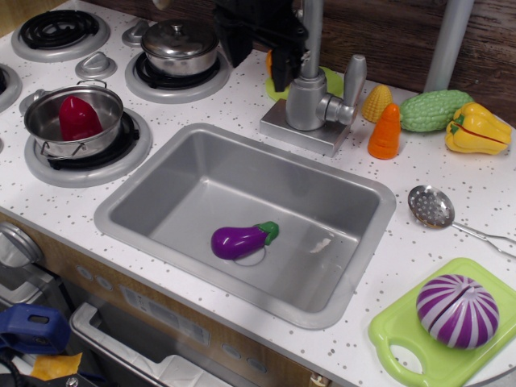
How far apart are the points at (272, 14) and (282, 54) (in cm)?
3.3
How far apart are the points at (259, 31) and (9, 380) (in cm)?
31.0
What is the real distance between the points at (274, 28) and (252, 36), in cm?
3.7
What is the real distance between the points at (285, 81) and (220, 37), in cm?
7.2
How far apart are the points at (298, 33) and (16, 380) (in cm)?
30.0
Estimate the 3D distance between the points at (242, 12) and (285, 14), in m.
0.04
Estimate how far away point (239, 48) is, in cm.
45.1
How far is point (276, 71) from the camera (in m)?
0.41
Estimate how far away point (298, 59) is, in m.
0.40
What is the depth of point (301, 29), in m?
0.38
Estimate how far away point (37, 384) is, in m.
0.27
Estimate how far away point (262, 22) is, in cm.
38.7
